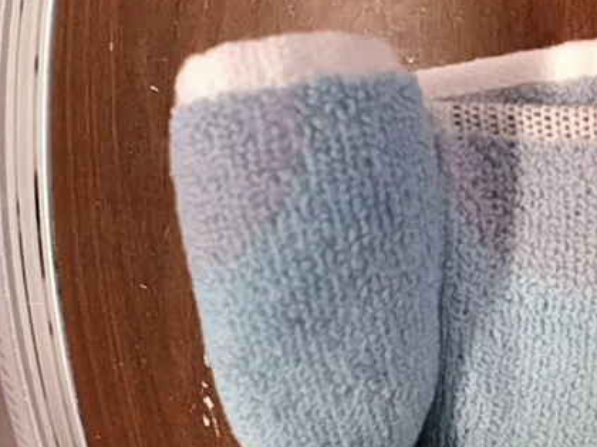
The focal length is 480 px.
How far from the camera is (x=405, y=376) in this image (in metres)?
0.071

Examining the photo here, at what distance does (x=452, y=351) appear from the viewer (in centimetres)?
8.0

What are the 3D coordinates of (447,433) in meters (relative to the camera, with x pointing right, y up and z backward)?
(0.027, -0.040, -0.082)

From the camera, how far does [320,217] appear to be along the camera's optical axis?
0.063m

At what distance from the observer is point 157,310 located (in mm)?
152

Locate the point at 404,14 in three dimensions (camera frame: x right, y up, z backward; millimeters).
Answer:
(21, 42, -89)

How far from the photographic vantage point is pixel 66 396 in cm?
21.7

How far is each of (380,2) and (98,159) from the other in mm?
118

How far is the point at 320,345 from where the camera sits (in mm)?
67

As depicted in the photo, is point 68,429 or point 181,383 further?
point 68,429

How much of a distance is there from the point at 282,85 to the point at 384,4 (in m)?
0.045

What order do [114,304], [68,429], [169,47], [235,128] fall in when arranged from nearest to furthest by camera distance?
[235,128]
[169,47]
[114,304]
[68,429]

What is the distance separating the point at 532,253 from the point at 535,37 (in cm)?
3.8

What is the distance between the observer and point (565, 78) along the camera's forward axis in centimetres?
6.8

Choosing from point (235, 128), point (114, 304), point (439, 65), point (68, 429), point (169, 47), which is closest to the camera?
point (235, 128)

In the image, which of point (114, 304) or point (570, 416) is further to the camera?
point (114, 304)

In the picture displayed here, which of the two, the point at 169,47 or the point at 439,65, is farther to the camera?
the point at 169,47

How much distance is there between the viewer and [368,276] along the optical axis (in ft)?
0.217

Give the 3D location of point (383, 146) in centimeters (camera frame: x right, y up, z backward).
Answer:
(1.1, 1.0, -6.3)

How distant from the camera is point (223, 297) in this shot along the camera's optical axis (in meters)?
0.068

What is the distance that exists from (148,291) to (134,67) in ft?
0.241

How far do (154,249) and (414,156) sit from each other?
0.104m
